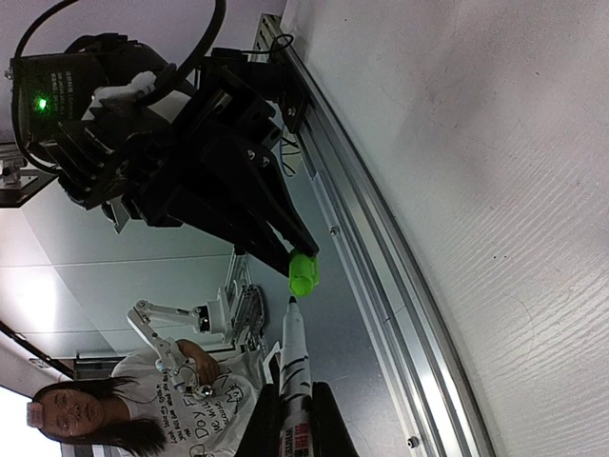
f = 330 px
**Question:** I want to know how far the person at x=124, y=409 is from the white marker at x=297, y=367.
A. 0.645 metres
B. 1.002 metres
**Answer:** B

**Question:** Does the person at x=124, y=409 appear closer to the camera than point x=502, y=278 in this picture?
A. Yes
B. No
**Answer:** B

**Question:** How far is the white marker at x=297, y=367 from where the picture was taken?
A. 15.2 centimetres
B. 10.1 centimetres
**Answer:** B

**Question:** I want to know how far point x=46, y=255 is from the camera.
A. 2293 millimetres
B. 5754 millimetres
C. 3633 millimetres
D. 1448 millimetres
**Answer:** D

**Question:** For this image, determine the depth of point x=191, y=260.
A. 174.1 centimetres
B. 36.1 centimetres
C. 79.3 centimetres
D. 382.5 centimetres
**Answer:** A

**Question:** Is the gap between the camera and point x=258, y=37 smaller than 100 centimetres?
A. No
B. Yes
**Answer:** B

